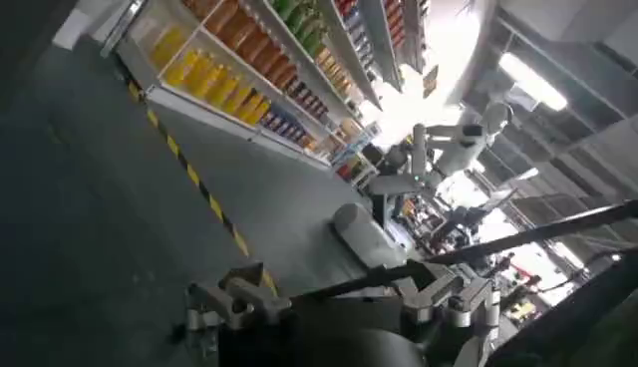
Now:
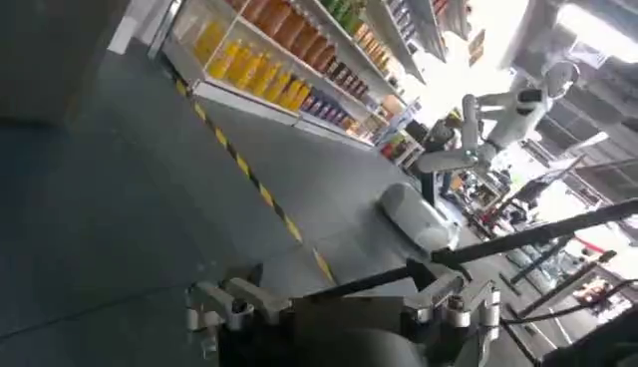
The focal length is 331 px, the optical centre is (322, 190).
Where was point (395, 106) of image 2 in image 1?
[352, 128]
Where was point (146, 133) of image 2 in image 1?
[88, 134]
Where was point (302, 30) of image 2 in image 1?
[265, 47]
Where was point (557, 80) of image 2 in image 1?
[496, 118]
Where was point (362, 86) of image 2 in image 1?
[322, 107]
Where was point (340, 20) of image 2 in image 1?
[303, 42]
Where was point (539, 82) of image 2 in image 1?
[481, 118]
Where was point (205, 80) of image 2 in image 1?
[161, 85]
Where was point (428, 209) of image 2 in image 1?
[377, 230]
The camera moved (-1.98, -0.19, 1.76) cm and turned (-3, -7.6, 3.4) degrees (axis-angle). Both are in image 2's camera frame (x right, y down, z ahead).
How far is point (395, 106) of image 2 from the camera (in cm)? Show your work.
Match in image 1: (352, 128)
Lens distortion: small
Without the rotation = (352, 128) rotated by (3, 7.6, -3.4) degrees = (393, 105)
Disparity in x = 393 - 395 = -2 px, too small to triangulate
Depth ≈ 434.9 cm
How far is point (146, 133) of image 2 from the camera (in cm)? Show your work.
Match in image 1: (88, 134)
Lens distortion: small
Without the rotation = (88, 134) rotated by (3, 7.6, -3.4) degrees = (144, 133)
Disparity in x = 144 - 146 = -2 px, too small to triangulate
Depth ≈ 119.0 cm
